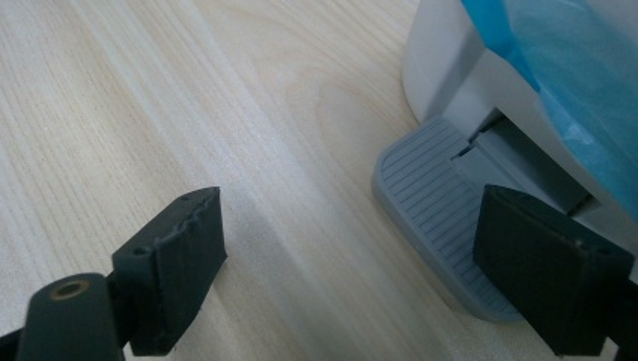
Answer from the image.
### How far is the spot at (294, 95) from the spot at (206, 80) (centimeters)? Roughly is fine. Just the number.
4

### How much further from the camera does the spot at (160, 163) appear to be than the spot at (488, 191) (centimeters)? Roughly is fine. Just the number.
3

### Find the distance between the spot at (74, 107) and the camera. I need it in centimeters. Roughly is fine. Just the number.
13

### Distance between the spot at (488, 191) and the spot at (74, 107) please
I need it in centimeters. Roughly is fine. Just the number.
15

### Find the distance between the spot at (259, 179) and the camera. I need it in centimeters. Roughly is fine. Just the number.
12

